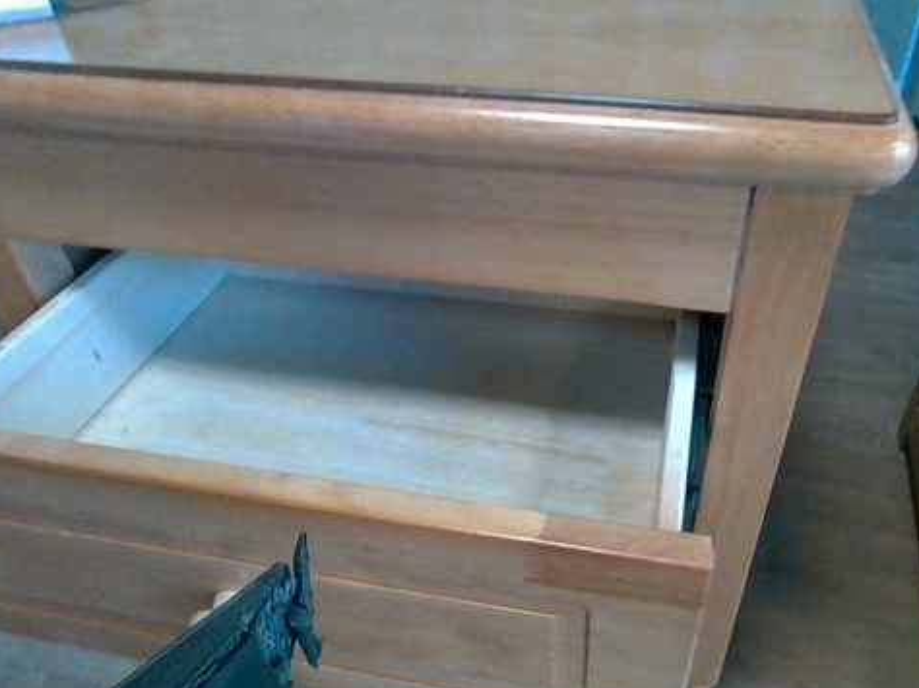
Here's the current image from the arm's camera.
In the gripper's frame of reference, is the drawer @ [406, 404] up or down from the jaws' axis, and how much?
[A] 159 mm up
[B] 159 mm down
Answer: B
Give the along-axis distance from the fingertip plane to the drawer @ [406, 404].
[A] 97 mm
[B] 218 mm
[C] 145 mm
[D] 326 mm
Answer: D
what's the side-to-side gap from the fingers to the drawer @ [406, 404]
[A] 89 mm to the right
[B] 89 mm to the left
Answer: B
